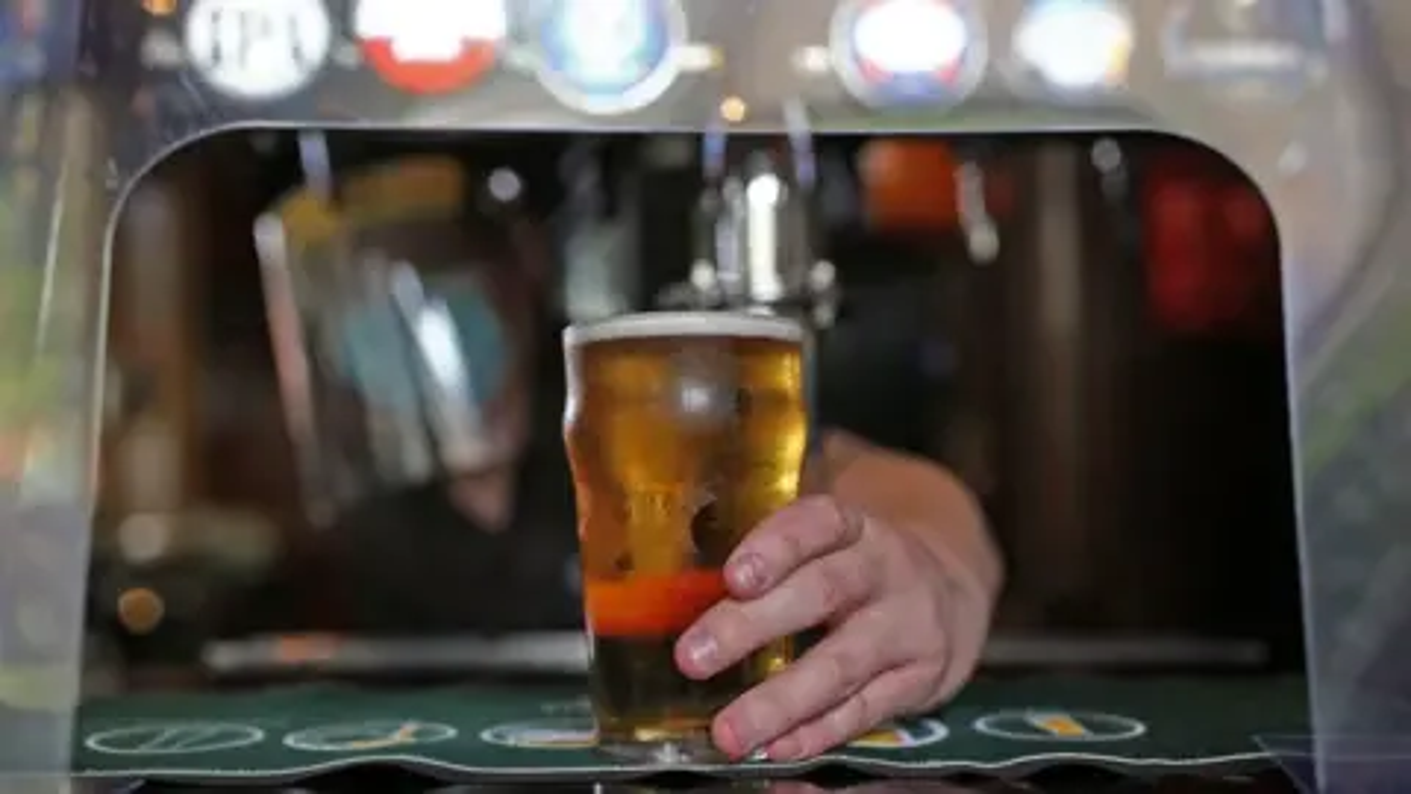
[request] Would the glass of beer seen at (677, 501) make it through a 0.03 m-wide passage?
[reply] No.
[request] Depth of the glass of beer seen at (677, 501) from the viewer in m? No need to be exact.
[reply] 0.96
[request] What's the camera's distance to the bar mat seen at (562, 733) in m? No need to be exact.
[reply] 1.02
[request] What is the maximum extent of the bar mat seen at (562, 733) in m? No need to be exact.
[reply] 0.42
